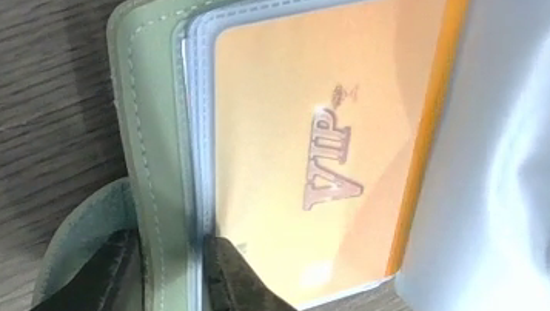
Estimate the distance that separates point (x=476, y=48) and point (x=207, y=264).
A: 40 millimeters B: 73 millimeters
B

For point (x=284, y=228) and point (x=207, y=264), whose distance to the camera is larger?
A: point (x=207, y=264) B: point (x=284, y=228)
B

which is nearer, point (x=167, y=256) or point (x=422, y=190)
A: point (x=422, y=190) B: point (x=167, y=256)
B

Has point (x=476, y=48) got more than 90 millimeters of space between it and the camera?
A: Yes B: No
A

What distance separates point (x=546, y=143) from the camera?
A: 569 millimeters B: 151 millimeters C: 293 millimeters D: 1106 millimeters
B

Camera distance of point (x=449, y=271)?
A: 173 millimeters B: 36 millimeters C: 79 millimeters D: 16 millimeters
A

